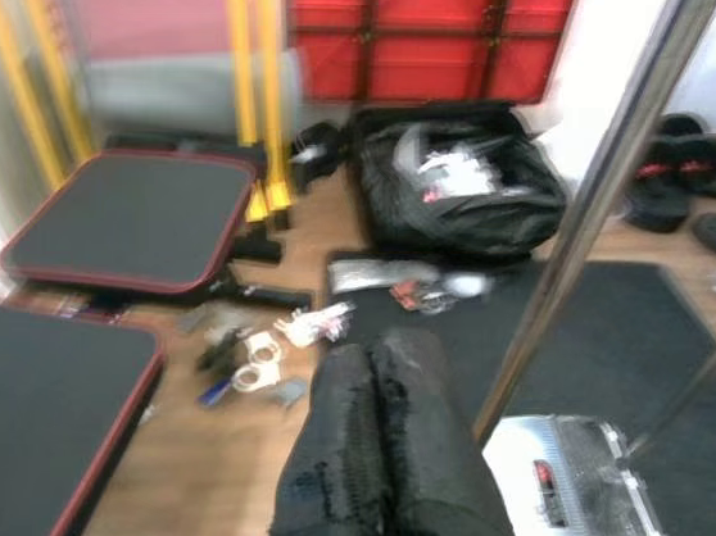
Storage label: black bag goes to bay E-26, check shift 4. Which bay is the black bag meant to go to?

Bay E-26

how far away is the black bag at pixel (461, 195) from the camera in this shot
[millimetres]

1164 millimeters

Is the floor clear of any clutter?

No, there are various small items scattered on it.

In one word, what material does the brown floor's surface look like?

Wood

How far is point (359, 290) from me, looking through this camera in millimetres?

1206 millimeters

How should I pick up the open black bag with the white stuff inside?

Keep it upright so nothing spills.

